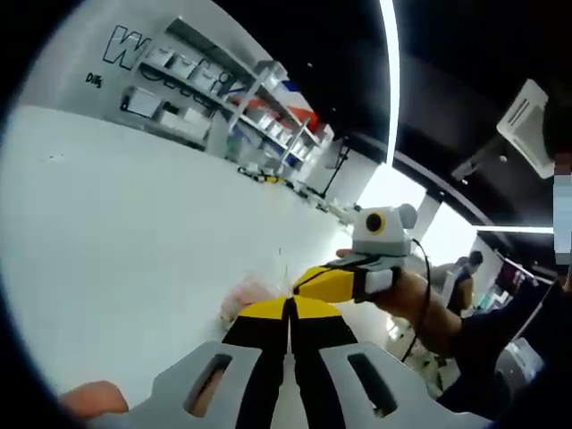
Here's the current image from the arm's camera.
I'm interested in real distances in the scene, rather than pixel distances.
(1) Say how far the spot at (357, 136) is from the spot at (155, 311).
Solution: Best guess: 5626mm.
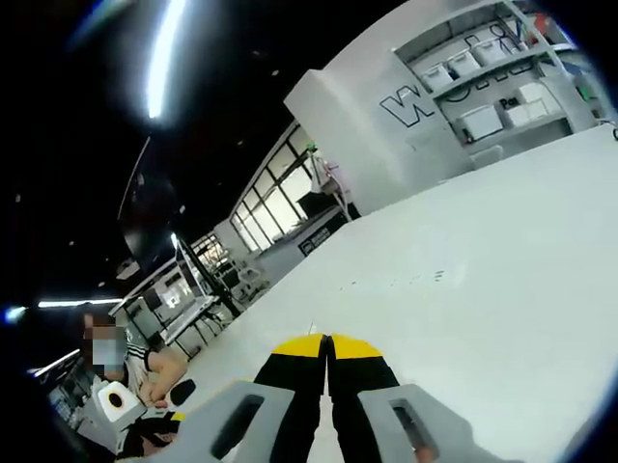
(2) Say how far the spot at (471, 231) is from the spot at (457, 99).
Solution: Best guess: 2349mm.
